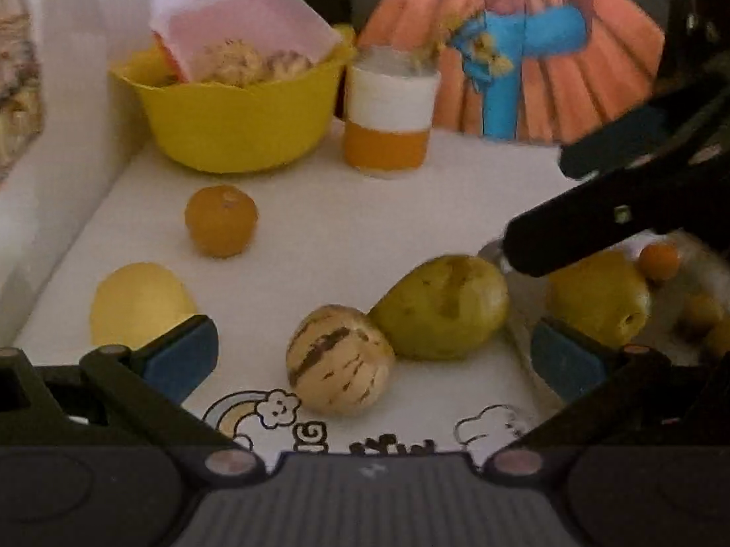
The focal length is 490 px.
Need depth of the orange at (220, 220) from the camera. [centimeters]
Depth: 29 centimeters.
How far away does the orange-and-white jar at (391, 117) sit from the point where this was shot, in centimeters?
Approximately 41 centimeters.
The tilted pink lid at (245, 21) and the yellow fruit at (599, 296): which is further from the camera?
The tilted pink lid is the farther one.
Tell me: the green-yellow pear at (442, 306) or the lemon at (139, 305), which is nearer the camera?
The lemon is closer.
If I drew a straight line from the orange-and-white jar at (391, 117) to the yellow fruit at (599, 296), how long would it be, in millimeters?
Straight line: 237 millimeters.
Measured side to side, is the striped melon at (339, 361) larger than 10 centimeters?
No
